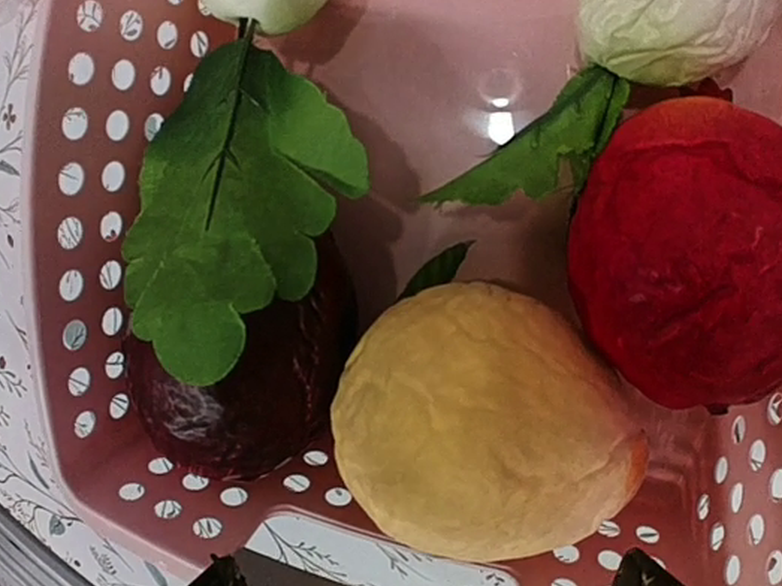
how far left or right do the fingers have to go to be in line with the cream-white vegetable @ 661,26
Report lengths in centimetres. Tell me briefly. Roughly 5.4 centimeters to the right for the cream-white vegetable @ 661,26.
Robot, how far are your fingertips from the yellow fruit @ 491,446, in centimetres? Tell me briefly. My estimate: 3.1 centimeters.
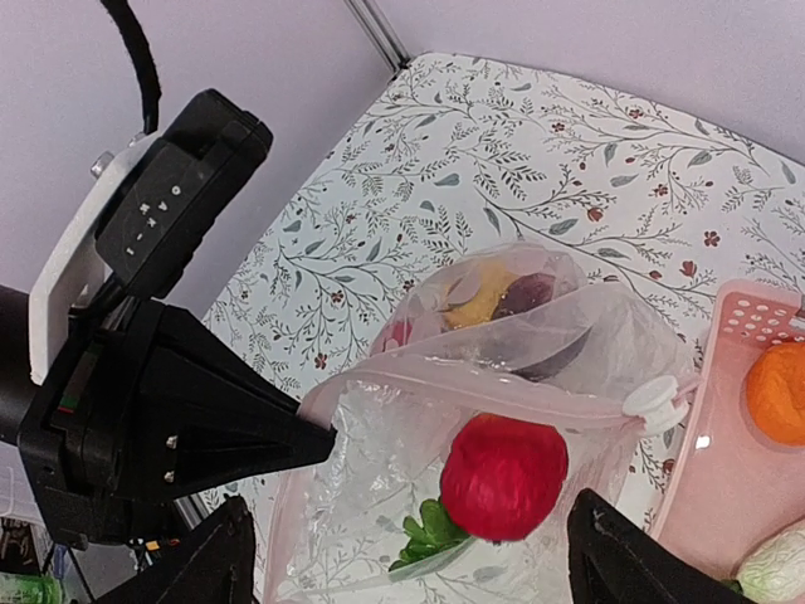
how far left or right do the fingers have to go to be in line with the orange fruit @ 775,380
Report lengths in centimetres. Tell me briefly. Roughly 25.2 centimeters to the right for the orange fruit @ 775,380.
